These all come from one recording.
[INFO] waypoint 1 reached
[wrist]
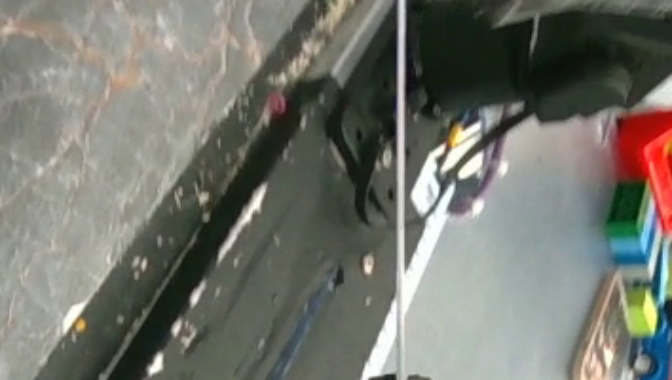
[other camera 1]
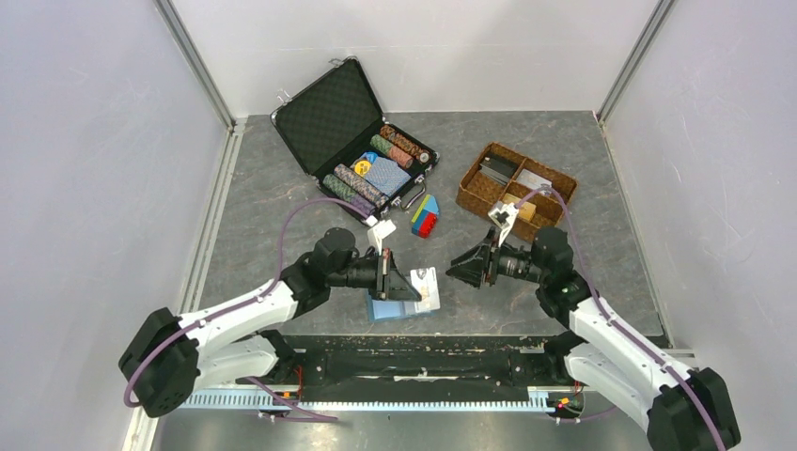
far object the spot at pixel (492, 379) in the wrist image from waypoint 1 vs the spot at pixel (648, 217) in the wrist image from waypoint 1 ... The spot at pixel (648, 217) in the wrist image from waypoint 1.
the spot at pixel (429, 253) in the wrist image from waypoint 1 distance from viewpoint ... 19 inches.
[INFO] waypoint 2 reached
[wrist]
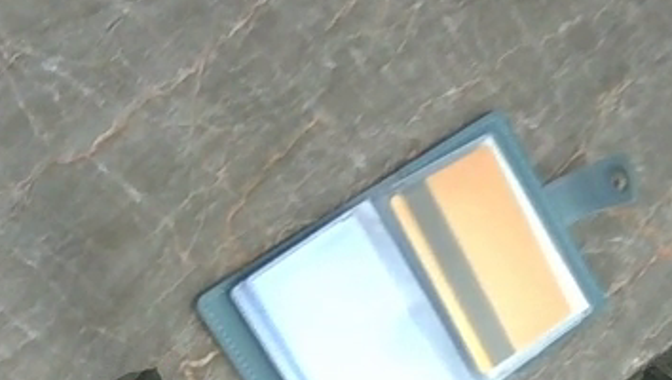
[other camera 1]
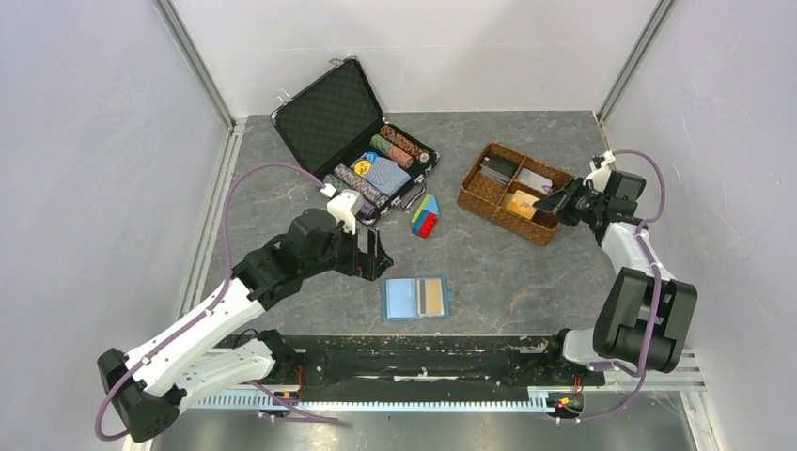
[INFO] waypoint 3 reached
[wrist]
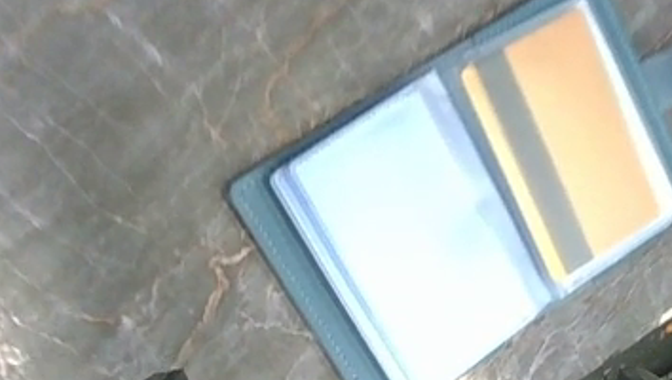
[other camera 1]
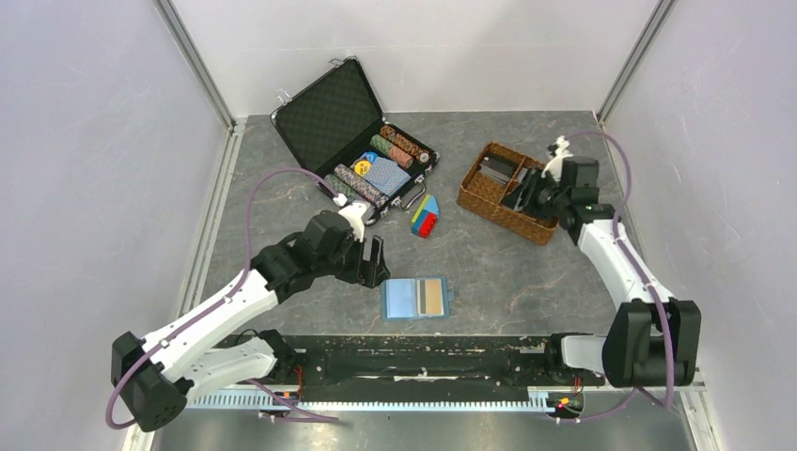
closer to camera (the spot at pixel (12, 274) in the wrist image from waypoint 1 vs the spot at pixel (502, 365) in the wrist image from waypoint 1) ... The spot at pixel (12, 274) in the wrist image from waypoint 1.
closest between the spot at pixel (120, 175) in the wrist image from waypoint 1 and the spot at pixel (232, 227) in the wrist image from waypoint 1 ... The spot at pixel (120, 175) in the wrist image from waypoint 1.
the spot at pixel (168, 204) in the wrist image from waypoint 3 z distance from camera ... 11 inches.
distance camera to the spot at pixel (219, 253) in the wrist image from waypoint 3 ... 11 inches.
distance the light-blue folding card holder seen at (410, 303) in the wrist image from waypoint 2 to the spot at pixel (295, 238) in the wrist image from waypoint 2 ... 2 inches.
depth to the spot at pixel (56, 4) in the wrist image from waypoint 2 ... 13 inches.
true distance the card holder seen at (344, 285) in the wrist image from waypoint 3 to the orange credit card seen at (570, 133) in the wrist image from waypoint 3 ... 4 inches.
